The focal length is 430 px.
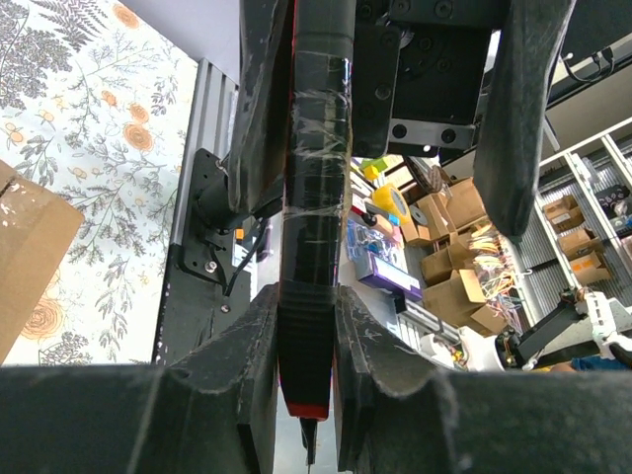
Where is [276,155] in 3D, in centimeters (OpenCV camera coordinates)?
(-1.2, -2.5, 13.0)

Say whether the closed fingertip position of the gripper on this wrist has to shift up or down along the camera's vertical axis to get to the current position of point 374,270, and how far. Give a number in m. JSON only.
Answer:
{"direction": "down", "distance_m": 0.042}

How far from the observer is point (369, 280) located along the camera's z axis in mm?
809

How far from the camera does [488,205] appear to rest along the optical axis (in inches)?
4.62

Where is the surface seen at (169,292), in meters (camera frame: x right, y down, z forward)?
(-0.160, 0.061, 0.464)

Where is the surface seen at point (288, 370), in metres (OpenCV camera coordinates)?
(-0.008, 0.038, 0.121)

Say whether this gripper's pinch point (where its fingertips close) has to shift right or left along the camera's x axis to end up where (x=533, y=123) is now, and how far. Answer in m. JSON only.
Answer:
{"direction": "right", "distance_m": 0.055}

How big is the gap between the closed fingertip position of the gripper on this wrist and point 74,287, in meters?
0.326

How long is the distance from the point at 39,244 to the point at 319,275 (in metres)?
0.221

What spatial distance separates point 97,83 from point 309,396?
531 mm

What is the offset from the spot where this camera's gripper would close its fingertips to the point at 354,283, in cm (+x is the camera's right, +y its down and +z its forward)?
(7.2, 6.7, 63.9)

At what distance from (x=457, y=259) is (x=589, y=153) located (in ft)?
6.211

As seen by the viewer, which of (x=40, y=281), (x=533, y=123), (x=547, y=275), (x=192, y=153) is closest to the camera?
(x=533, y=123)

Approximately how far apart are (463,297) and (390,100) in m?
2.975

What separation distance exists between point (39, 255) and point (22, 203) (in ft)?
0.110

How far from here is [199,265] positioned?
0.507 metres

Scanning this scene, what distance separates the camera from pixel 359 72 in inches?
6.51

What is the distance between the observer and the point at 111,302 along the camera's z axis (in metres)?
0.409

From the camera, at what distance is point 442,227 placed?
3.715 meters

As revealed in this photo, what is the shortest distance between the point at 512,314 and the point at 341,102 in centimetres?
355.8

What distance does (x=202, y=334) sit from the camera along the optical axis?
475 mm

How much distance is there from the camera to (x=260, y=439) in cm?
7.3

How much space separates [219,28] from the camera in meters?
0.687

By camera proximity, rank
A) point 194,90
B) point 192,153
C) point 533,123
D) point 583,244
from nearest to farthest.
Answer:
point 533,123
point 192,153
point 194,90
point 583,244

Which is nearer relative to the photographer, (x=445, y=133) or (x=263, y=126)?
(x=263, y=126)

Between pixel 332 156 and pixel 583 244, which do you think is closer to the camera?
pixel 332 156
